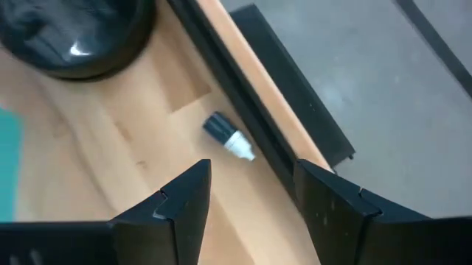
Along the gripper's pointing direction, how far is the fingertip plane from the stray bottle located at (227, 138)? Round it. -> 3 inches
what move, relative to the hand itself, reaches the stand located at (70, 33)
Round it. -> 6 inches left / 2 inches up / 4 inches forward
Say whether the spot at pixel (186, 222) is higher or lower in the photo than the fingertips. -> Lower
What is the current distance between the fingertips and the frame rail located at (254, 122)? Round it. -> 4 inches
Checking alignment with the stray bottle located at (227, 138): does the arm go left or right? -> Left
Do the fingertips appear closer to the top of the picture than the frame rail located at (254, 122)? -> No
